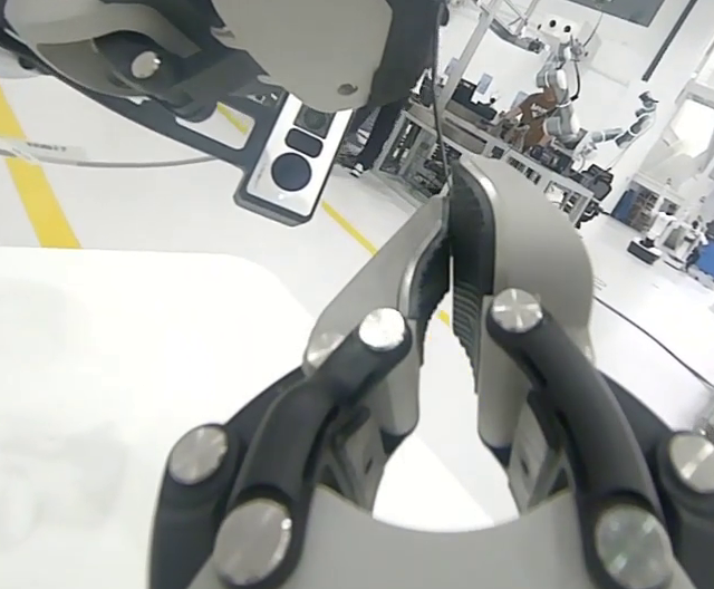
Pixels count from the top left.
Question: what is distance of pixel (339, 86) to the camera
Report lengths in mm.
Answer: Pixel (339, 86) sits about 141 mm away.

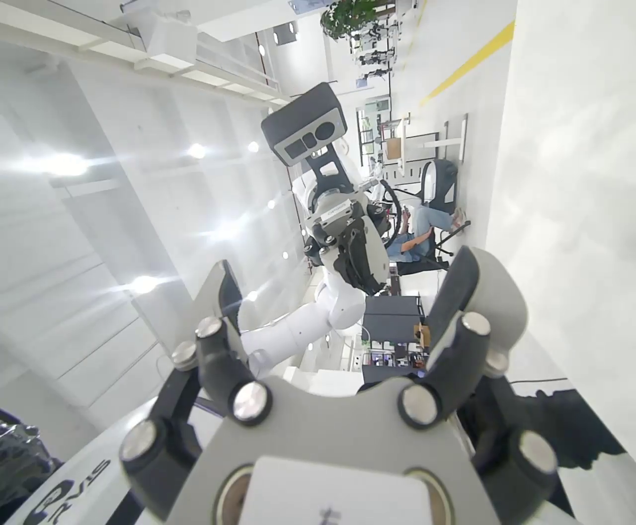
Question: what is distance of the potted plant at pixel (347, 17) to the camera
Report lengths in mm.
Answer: The potted plant at pixel (347, 17) sits about 4171 mm away.

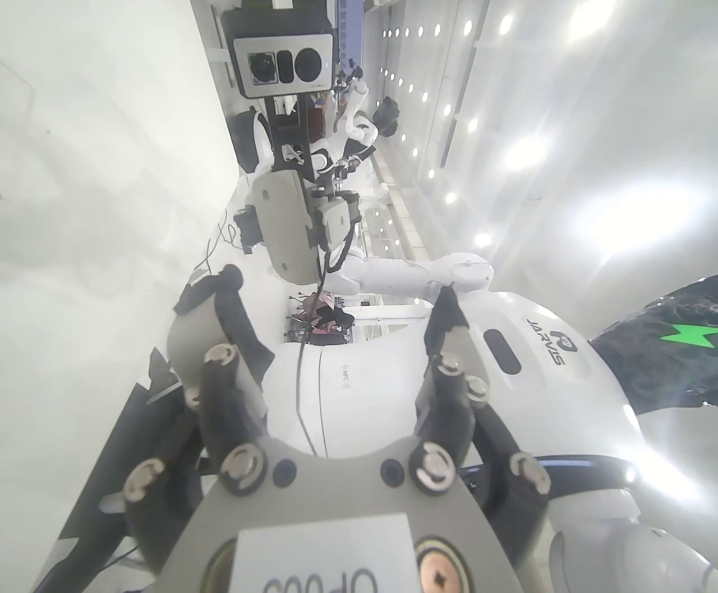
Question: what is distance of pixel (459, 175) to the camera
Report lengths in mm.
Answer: Pixel (459, 175) sits about 5279 mm away.

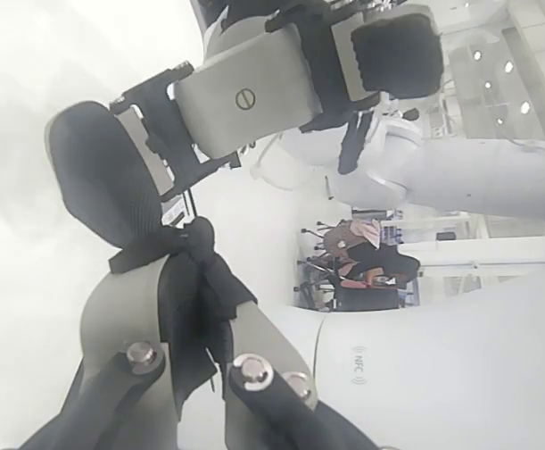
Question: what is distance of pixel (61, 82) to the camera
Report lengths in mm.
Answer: Pixel (61, 82) sits about 381 mm away.

